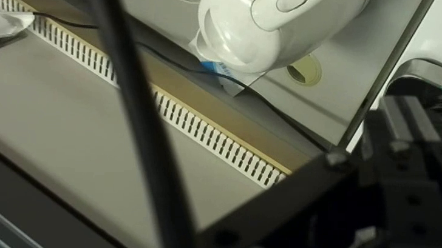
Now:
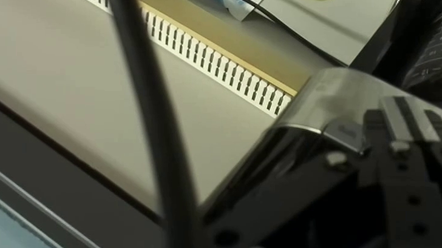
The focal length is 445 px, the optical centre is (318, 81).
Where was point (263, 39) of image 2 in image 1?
[253, 115]
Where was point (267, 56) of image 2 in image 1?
[259, 134]
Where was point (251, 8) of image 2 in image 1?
[244, 88]
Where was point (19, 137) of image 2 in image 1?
[46, 207]
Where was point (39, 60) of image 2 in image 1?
[60, 134]
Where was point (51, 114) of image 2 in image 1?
[72, 185]
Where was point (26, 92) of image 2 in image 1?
[49, 164]
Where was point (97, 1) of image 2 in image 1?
[105, 76]
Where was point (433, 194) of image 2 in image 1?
on the gripper
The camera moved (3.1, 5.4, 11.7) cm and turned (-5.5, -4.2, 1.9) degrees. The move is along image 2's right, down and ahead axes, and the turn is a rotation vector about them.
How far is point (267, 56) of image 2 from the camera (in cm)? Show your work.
In image 1: (259, 134)
Lens distortion: small
Without the rotation = (259, 134) rotated by (5.5, 4.2, -1.9) degrees = (293, 92)
Parallax in y = 92 - 56 = 36 px
Pixels from centre = 92 - 81 = 11 px
Depth = (focal length * move down - pixels from centre * move ahead) / parallax = (445 * 5.4 - 11 * 11.7) / 36 = (2403 - 128.7) / 36 = 2274.3 / 36 = 63.2 cm
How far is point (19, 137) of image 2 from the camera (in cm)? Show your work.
In image 1: (46, 207)
Lens distortion: small
Without the rotation = (46, 207) rotated by (5.5, 4.2, -1.9) degrees = (98, 166)
Parallax in x = 98 - 19 = 79 px
Pixels from centre = 98 - 318 = -220 px
Depth = (focal length * move right - pixels from centre * move ahead) / parallax = (445 * 3.1 - (-220) * 11.7) / 79 = (1379.5 - (-2574)) / 79 = 3953.5 / 79 = 50.0 cm
